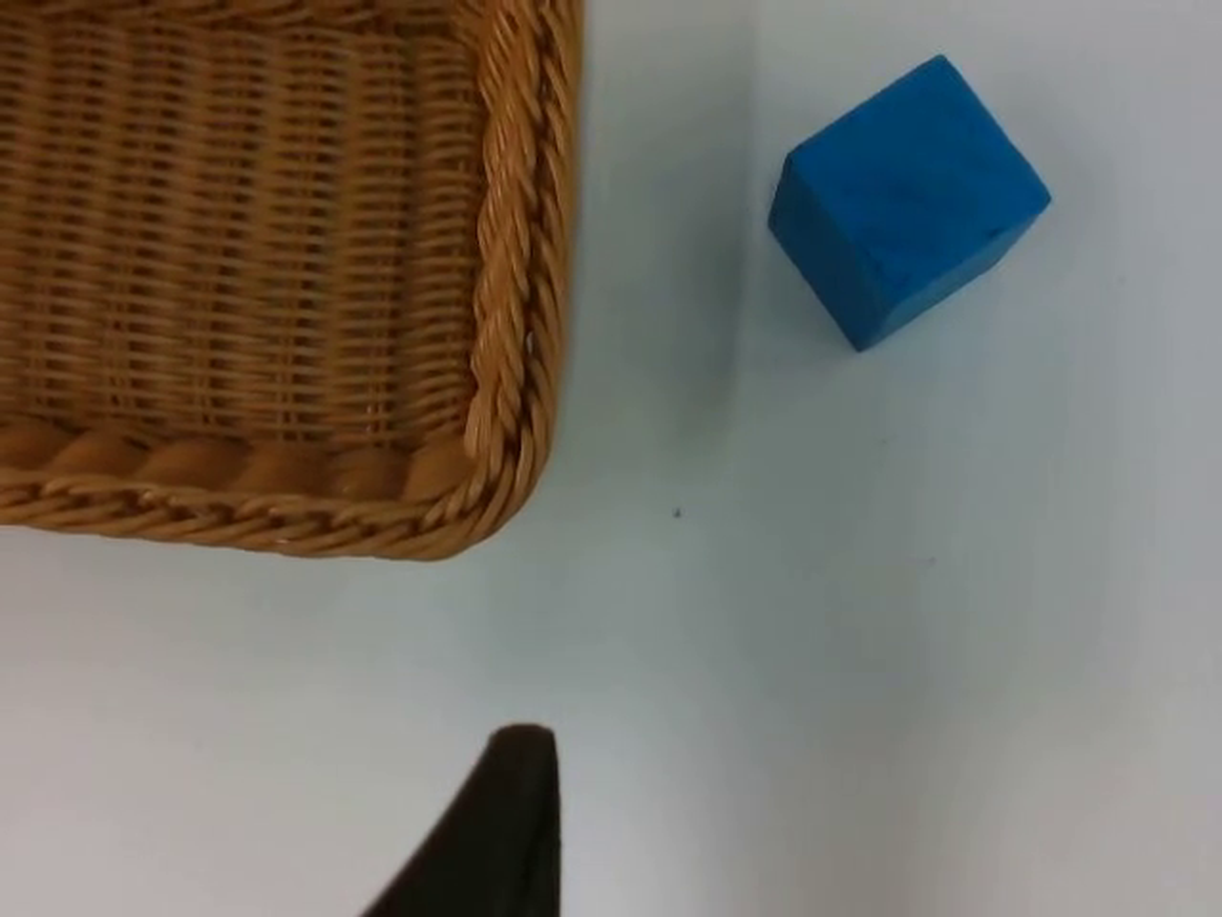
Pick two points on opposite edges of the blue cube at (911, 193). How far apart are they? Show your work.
Actual size ~ 6.7 cm
Edge pixels: (798, 270), (1003, 133)
Size in pixels = sqrt((1003 - 798)**2 + (270 - 133)**2) = 247 px
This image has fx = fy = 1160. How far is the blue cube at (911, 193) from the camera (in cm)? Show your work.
Distance = focal length * actual size / size in pixels = 1160 * 6.7 / 247 = 31.5 cm
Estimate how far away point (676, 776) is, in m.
0.332
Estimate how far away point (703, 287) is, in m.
0.352
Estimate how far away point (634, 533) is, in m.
0.342
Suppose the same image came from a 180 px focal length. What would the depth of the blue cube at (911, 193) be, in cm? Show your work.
Distance = focal length * actual size / size in pixels = 180 * 6.7 / 247 = 4.9 cm
